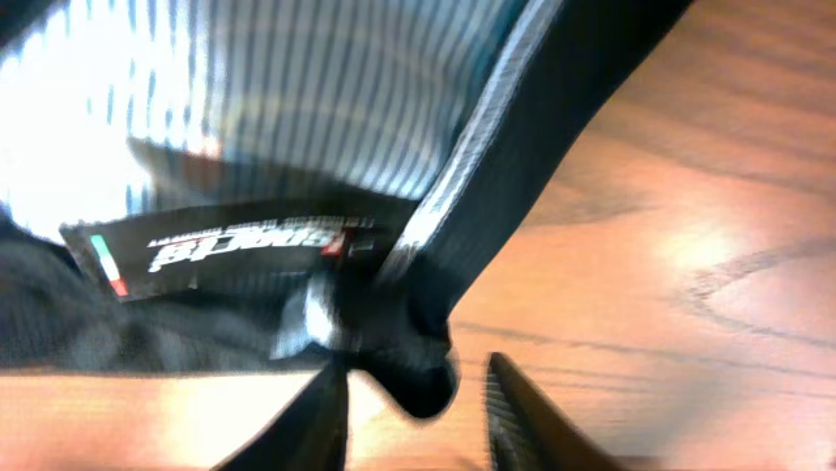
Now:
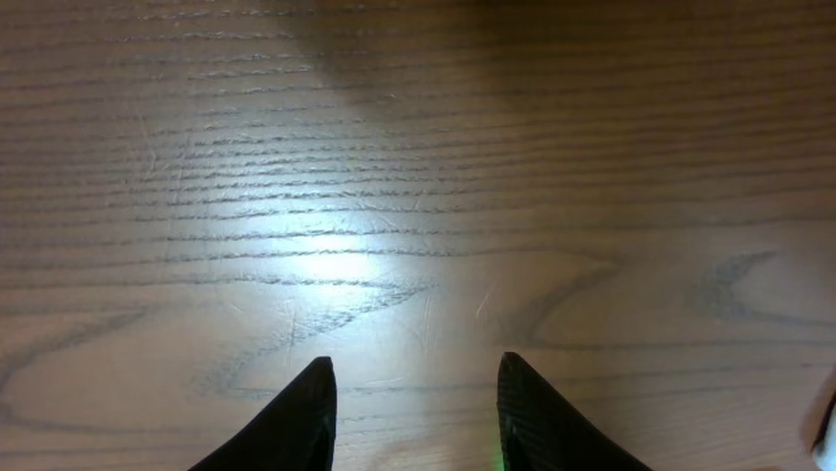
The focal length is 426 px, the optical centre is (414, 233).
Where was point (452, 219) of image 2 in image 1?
[741, 111]
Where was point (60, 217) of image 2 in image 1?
out of view
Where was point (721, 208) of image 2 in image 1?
out of view
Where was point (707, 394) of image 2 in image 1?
[806, 399]
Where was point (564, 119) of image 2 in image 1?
out of view
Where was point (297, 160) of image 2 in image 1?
out of view
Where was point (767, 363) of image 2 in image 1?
out of view
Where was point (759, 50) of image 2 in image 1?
out of view
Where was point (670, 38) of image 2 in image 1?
out of view
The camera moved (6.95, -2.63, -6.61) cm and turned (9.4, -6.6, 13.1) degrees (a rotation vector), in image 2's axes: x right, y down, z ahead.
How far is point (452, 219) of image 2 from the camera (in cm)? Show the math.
Same point in image 1: (741, 111)
Lens distortion: small
Without the rotation = (741, 111) rotated by (-9.4, 6.6, -13.1) degrees = (776, 97)
Shift in x = 776 - 452 = 324 px
Pixels from centre = 776 - 414 = 362 px
Depth = (focal length * move right - pixels from centre * move ahead) / shift = (426 * 6.95 - 362 * (-6.61)) / 324 = (2960.7 - (-2392.82)) / 324 = 5353.52 / 324 = 16.5 cm
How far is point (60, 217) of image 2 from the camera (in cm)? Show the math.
Same point in image 1: out of view, so can't triangulate
Estimated depth ~ 14.5 cm
